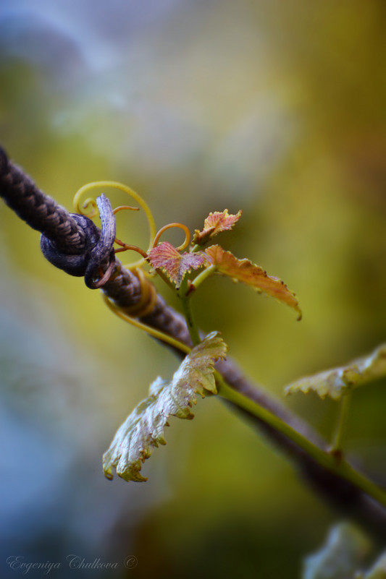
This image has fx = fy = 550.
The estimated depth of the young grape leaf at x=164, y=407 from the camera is 11.7 centimetres.
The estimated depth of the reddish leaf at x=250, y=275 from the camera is 12.6 centimetres.
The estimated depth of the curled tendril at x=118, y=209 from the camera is 12.6 centimetres.
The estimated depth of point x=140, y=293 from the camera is 13.2 centimetres.
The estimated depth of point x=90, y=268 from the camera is 11.3 centimetres.
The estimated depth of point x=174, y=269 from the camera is 11.7 centimetres.
